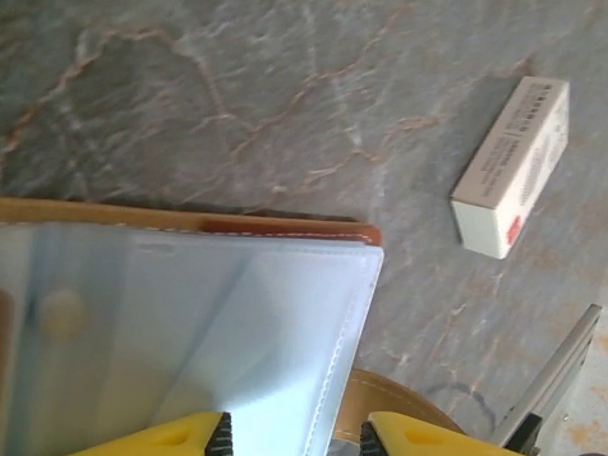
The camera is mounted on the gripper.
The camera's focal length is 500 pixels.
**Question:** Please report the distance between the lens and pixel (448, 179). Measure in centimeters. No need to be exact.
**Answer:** Maybe 16 cm.

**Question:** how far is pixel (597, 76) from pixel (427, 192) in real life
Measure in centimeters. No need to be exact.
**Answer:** The distance is about 17 cm.

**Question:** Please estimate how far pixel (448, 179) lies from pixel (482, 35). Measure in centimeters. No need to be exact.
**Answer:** Looks like 4 cm.

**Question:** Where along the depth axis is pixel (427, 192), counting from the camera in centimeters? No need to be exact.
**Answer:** Around 15 cm.

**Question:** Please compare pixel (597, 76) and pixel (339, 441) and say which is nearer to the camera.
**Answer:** Closer: pixel (339, 441)

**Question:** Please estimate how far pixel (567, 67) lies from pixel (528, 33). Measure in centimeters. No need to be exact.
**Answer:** Around 6 cm, point to point.

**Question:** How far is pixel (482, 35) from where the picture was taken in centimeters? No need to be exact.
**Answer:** 15 cm or so.

